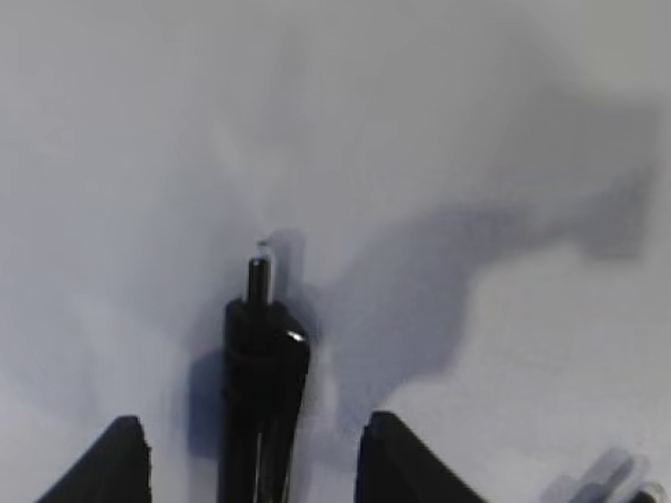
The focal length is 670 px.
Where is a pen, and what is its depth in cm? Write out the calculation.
Pixel: (267, 349)
Opposite edges: (220, 447), (291, 450)
Apparent size = √((291 - 220)² + (450 - 447)²) = 71 px
Physical size ≈ 1.3 cm
Depth = focal length · physical size / apparent size = 670 · 1.3 / 71 = 12.3 cm
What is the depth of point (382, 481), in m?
0.100
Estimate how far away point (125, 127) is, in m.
0.118
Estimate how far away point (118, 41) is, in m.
0.114
